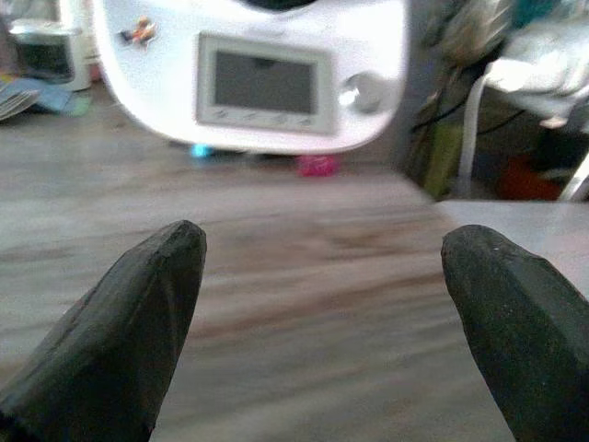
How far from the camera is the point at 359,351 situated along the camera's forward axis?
163 mm

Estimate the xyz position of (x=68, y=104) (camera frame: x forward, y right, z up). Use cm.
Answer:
(37.7, -23.0, 11.4)

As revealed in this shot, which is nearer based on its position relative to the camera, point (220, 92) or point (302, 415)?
point (302, 415)

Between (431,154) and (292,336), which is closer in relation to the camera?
(292,336)

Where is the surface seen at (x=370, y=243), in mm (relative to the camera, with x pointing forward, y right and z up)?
(243, 50, -18)

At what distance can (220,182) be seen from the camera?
28.8 centimetres

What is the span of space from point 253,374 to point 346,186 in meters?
0.206

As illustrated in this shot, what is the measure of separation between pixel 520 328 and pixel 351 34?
13.40 inches

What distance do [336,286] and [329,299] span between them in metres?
0.012

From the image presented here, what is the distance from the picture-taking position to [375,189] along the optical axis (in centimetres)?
32.4

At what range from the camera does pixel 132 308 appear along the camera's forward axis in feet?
0.206

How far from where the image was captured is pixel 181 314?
0.084 metres

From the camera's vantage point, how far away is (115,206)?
0.769 feet

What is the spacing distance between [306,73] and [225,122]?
0.087 m

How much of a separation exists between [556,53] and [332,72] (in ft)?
0.914

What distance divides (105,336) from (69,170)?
25.6 centimetres

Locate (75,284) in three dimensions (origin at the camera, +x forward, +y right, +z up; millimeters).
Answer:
(170, -101, -32)

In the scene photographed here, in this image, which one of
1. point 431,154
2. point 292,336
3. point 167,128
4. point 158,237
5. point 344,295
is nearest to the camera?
point 158,237

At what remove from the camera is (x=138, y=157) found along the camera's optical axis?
0.306 metres

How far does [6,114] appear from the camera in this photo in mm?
324

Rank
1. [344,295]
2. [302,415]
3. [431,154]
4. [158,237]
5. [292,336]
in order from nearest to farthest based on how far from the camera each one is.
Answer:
[158,237] < [302,415] < [292,336] < [344,295] < [431,154]

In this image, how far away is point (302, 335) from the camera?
0.165 meters

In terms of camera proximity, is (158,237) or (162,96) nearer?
(158,237)
